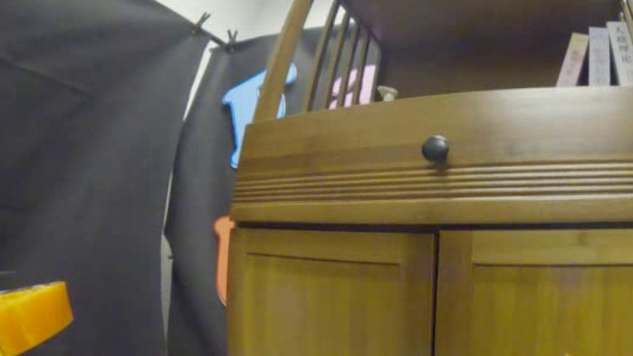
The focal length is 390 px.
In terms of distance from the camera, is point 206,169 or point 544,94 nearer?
point 544,94

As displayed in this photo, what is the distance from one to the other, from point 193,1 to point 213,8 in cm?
14.6

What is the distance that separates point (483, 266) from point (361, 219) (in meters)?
0.13

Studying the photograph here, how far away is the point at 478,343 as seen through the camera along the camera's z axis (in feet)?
0.93

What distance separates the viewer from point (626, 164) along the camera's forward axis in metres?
0.24

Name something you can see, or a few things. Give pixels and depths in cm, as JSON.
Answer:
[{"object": "wooden shoe cabinet", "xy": [481, 350], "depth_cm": 27.9}, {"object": "black knob", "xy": [435, 150], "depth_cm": 33.7}]

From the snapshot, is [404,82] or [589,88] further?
[404,82]

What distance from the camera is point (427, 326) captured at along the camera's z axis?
0.31 m

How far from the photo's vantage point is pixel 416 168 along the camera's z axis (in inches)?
13.93

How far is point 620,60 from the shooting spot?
0.49 meters

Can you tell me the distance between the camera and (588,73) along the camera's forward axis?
0.53 meters

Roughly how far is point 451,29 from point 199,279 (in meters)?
1.03

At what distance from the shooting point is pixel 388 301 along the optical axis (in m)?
0.34

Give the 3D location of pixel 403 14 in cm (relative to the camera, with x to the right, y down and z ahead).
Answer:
(17.0, -43.6, 81.2)

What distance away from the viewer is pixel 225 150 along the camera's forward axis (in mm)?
1210

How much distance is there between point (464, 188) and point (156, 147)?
1.09 metres

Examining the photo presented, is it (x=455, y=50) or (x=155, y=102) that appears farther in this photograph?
(x=155, y=102)

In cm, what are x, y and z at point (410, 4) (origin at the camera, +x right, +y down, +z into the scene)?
(17.5, -45.0, 77.1)
